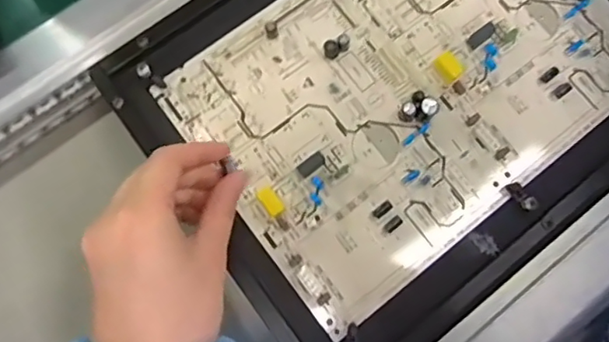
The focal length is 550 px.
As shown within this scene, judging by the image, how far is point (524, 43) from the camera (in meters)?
0.365

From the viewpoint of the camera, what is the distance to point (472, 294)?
34.5cm

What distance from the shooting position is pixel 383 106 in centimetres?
36.3

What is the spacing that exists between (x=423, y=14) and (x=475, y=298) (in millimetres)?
191

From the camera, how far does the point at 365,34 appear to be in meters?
0.373

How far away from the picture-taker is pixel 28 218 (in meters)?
0.479

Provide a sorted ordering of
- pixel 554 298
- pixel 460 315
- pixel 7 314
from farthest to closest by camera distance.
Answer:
pixel 554 298
pixel 7 314
pixel 460 315

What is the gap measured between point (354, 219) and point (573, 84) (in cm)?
17.5

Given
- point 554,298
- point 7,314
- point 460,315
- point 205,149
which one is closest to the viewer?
point 205,149

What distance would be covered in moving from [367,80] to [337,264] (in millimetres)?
122

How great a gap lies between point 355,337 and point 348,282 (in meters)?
0.032

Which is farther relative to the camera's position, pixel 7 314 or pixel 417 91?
pixel 7 314

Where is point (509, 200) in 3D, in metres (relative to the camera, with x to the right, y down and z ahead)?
(0.130, 0.018, 0.345)

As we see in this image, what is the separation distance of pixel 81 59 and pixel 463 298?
0.967ft

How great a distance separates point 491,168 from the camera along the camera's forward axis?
1.161 feet

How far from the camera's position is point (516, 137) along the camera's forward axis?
0.356 meters

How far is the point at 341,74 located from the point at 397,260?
0.127 metres

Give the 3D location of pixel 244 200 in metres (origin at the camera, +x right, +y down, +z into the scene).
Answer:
(-0.036, 0.017, 0.356)

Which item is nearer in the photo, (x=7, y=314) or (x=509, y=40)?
(x=509, y=40)

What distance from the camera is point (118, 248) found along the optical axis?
9.84 inches

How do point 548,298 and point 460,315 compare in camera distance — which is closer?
point 460,315

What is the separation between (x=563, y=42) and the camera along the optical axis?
36.5 cm

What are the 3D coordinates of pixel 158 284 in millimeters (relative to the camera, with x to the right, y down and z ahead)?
(-62, 49, 250)
